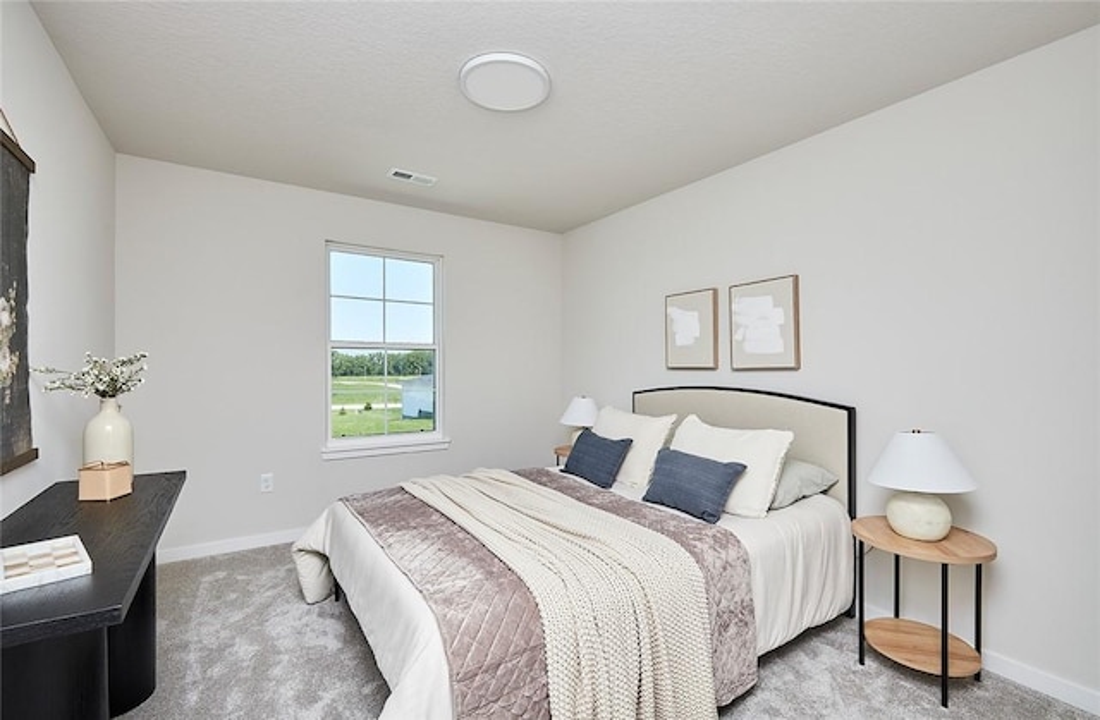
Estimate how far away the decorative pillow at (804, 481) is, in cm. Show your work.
Edge pixels: (778, 482), (837, 482)
True span ≈ 29.4 cm
Apparent span = 837 - 778 = 59 px
Focal length ≈ 510 px
Depth = focal length * true span / apparent span = 510 * 29.4 / 59 = 254.1 cm
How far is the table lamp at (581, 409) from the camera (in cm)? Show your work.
Edge pixels: (562, 414), (598, 414)
True span ≈ 28.3 cm
Apparent span = 598 - 562 = 36 px
Depth = focal length * true span / apparent span = 510 * 28.3 / 36 = 400.9 cm
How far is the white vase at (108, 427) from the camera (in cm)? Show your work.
Edge pixels: (108, 397), (108, 464)
True span ≈ 25.3 cm
Apparent span = 464 - 397 = 67 px
Depth = focal length * true span / apparent span = 510 * 25.3 / 67 = 192.6 cm
